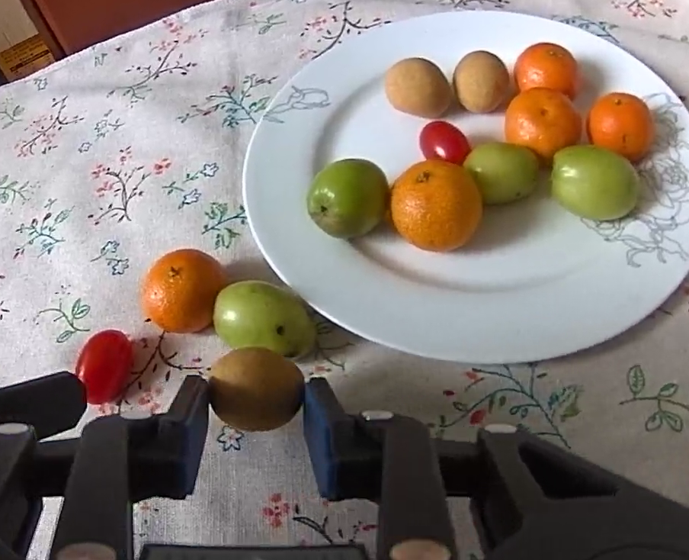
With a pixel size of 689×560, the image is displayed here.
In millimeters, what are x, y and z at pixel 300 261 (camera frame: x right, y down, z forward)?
(-16, -7, 207)

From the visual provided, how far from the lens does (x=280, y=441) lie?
0.18 metres

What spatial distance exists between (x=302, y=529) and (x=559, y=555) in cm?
12.4

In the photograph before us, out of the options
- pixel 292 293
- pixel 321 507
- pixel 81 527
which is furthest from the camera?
pixel 292 293

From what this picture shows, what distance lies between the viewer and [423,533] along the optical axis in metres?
0.07

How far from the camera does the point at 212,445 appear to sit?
188 millimetres

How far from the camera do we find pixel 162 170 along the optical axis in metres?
0.28

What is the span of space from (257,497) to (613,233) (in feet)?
0.52

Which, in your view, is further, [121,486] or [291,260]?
[291,260]

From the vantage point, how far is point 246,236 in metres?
0.24

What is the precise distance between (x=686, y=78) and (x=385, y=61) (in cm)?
16.5

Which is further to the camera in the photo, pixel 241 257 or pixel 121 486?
pixel 241 257

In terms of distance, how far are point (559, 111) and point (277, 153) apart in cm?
12.5

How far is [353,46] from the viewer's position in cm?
28.5

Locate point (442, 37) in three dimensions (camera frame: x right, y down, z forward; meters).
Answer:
(0.056, -0.127, 0.281)

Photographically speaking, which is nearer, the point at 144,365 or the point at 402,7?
the point at 144,365

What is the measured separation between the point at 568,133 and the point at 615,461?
0.13 metres

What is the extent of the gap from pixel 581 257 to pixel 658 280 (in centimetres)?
3.1

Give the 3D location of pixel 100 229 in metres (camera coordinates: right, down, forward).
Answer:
(-0.121, -0.025, 0.264)

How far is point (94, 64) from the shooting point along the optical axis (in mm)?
358

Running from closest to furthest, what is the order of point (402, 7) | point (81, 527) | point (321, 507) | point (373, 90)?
point (81, 527), point (321, 507), point (373, 90), point (402, 7)

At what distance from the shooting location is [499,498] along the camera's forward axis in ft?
0.26

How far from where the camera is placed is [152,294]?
0.679 ft
